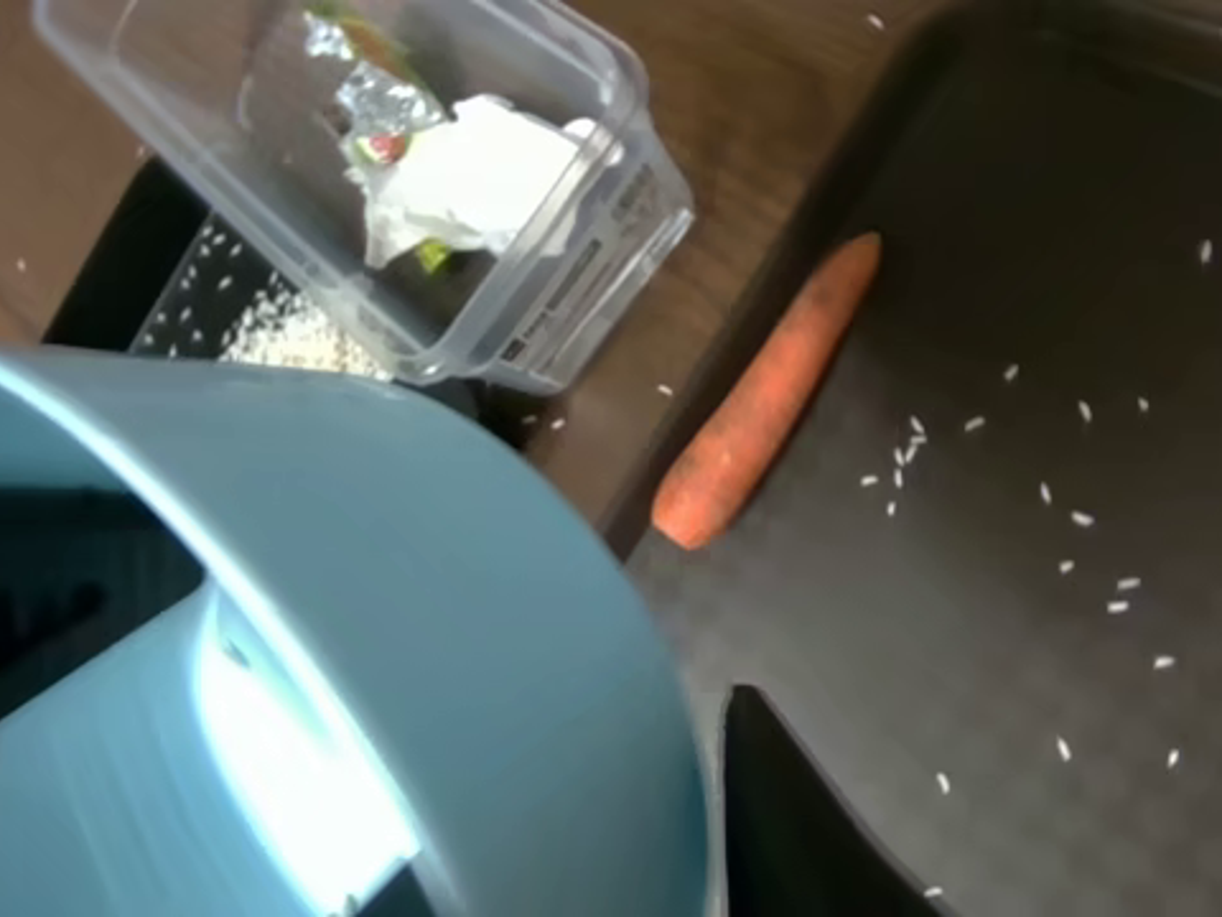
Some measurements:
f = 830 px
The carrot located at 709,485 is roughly 0.023 m across.
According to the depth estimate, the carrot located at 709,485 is 0.303 m from the camera.
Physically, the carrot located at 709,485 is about 0.136 m in length.
